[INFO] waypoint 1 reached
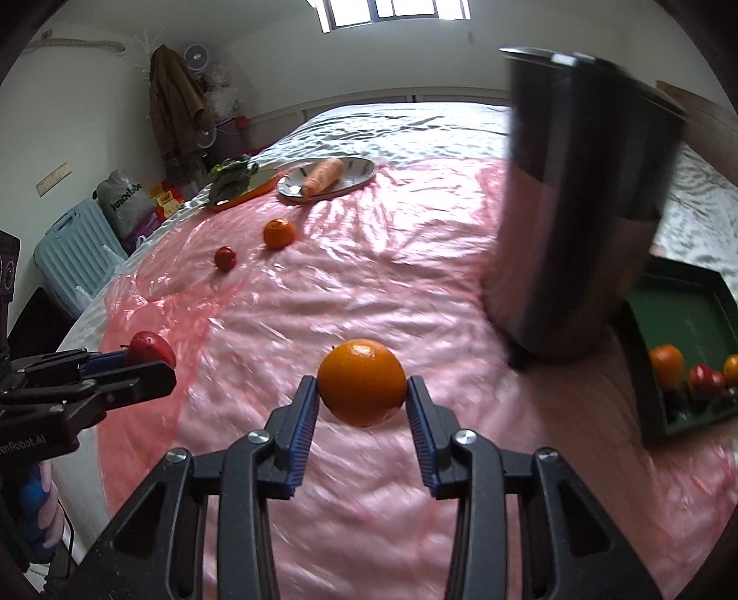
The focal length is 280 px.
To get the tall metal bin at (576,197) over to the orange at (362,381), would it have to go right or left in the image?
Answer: Left
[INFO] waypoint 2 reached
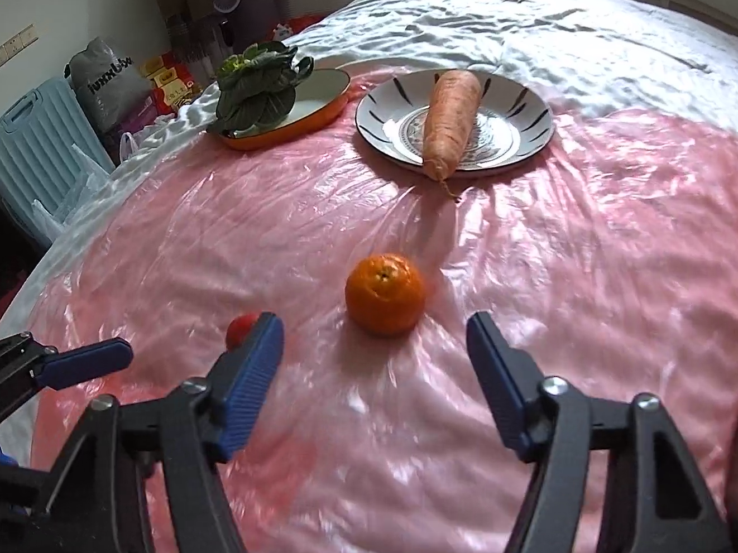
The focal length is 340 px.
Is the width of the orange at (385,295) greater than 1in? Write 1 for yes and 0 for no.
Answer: 1
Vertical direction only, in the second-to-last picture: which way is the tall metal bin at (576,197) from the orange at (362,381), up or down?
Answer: Up
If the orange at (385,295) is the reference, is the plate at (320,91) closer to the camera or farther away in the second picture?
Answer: Farther
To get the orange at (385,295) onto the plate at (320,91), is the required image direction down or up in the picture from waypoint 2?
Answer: Up
